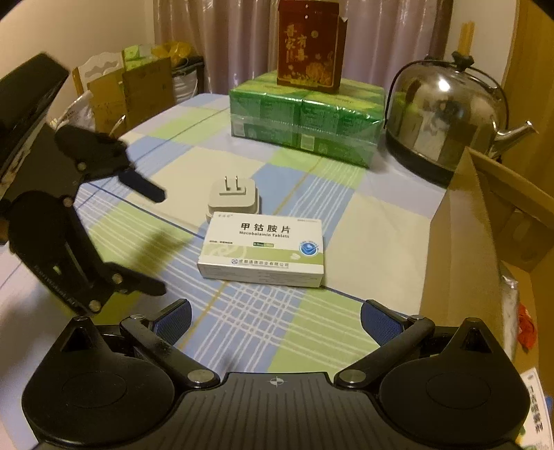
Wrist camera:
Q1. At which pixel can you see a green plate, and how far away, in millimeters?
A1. Not in the image.

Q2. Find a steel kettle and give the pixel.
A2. (x=446, y=117)

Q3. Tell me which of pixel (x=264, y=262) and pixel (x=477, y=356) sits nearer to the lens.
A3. Pixel (x=477, y=356).

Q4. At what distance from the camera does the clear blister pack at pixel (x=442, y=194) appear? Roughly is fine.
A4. No clear blister pack in view.

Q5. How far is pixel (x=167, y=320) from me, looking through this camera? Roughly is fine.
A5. Around 96 mm.

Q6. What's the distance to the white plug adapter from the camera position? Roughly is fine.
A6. Around 297 mm.

